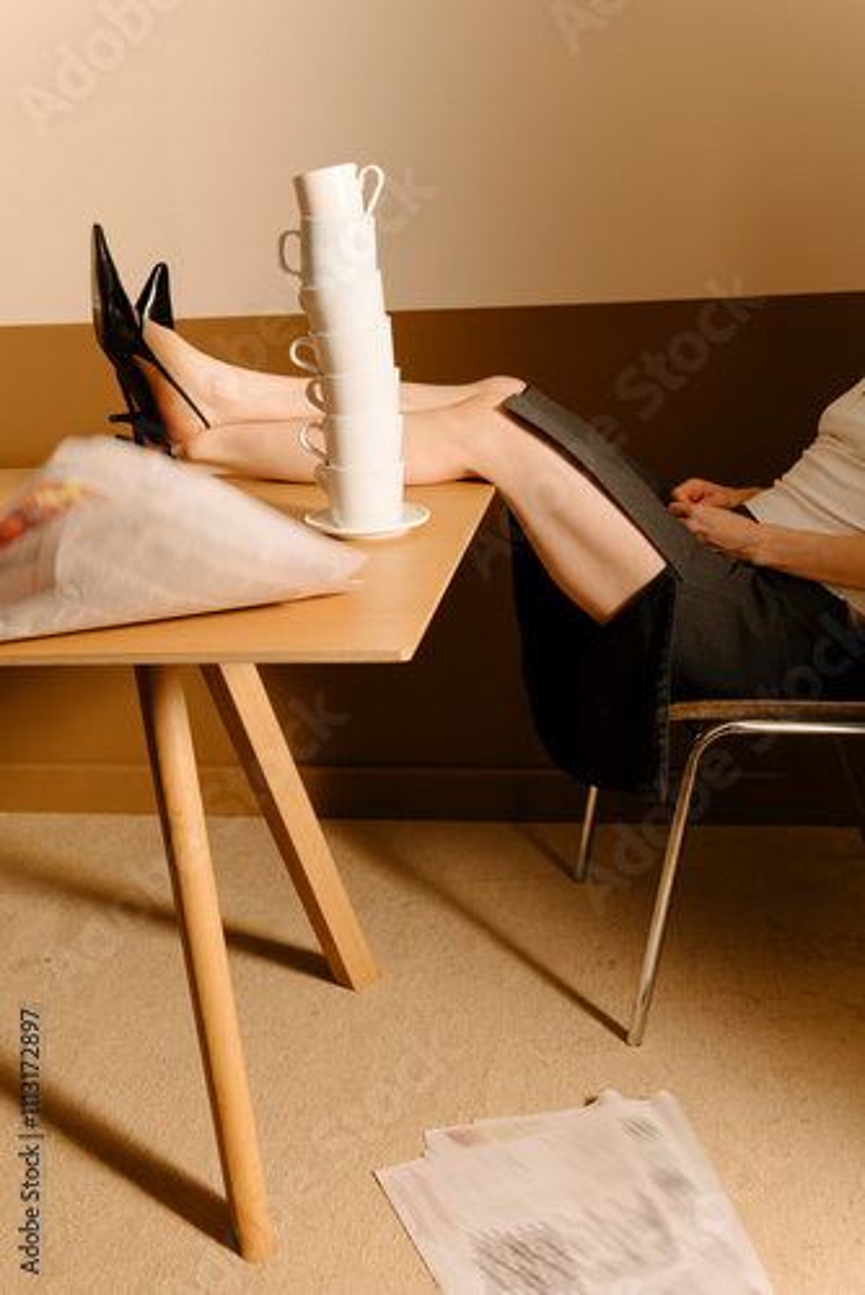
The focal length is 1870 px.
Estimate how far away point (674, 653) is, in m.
2.246
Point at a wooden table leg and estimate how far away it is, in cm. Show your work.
Pixel: (203, 951)
Edges: (156, 666), (260, 1262)
Size in the image = sqrt((260 - 156)^2 + (1262 - 666)^2) = 605 px
True size: about 64.8 cm
Depth = focal length * true size / size in the image = 1870 * 64.8 / 605 = 200.3 cm
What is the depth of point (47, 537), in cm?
166.6
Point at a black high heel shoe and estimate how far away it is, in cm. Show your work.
Pixel: (128, 350)
Edges: (94, 226), (167, 451)
Size in the image = sqrt((167 - 94)^2 + (451 - 226)^2) = 237 px
True size: about 27.5 cm
Depth = focal length * true size / size in the image = 1870 * 27.5 / 237 = 217.0 cm
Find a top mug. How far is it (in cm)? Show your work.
Pixel: (337, 190)
Edges: (296, 192), (381, 185)
Size in the image = sqrt((381 - 296)^2 + (192 - 185)^2) = 85 px
True size: about 8.6 cm
Depth = focal length * true size / size in the image = 1870 * 8.6 / 85 = 189.2 cm
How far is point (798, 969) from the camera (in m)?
2.554
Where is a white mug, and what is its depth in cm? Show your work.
Pixel: (345, 348)
Edges: (291, 356), (392, 343)
Size in the image = sqrt((392 - 291)^2 + (356 - 343)^2) = 102 px
True size: about 10.4 cm
Depth = focal length * true size / size in the image = 1870 * 10.4 / 102 = 190.7 cm
